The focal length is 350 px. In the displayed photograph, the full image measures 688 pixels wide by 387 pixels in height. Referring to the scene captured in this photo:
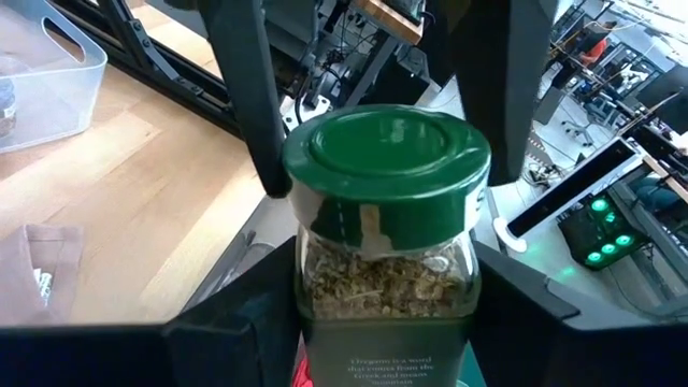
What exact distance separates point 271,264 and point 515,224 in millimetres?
3293

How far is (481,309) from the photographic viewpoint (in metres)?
0.082

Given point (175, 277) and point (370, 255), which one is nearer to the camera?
point (370, 255)

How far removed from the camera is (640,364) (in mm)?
44

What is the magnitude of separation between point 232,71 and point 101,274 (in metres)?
0.275

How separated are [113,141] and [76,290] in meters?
0.181

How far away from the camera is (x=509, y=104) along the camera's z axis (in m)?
0.095

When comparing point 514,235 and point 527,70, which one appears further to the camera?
point 514,235

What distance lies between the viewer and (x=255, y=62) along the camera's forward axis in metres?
0.083

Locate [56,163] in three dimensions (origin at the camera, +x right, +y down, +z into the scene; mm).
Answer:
(-269, -28, 326)

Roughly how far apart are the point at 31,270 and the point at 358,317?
0.284m

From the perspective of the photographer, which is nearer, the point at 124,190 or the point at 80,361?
the point at 80,361

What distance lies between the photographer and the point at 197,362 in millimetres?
42

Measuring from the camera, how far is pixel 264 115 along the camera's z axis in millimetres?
88

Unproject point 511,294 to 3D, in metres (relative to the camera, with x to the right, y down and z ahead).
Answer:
(0.035, 0.021, 0.072)

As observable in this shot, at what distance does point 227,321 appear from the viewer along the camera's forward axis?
59 millimetres

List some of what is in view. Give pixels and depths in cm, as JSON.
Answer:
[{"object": "green-lidded oregano jar", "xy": [384, 232], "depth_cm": 6.8}]

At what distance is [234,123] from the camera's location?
0.476 m
